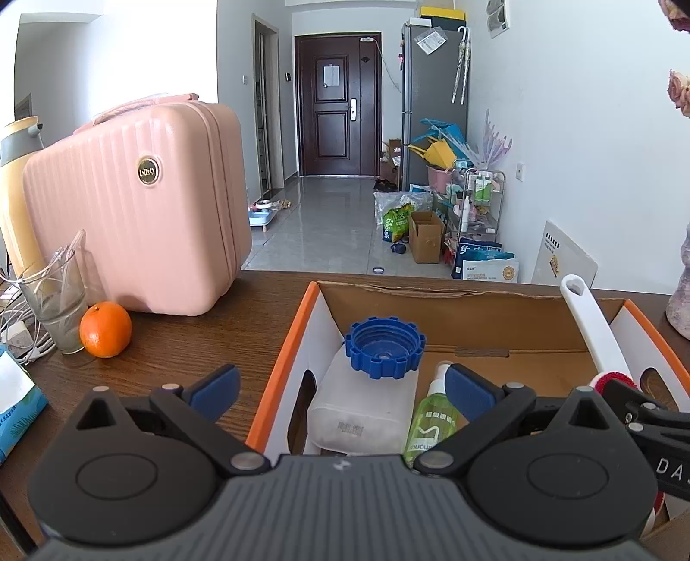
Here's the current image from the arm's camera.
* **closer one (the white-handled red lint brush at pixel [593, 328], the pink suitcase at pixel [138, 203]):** the white-handled red lint brush
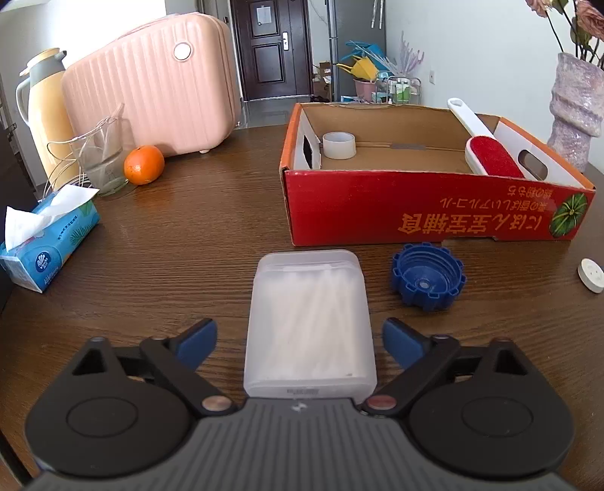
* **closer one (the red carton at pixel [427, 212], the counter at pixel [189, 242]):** the red carton
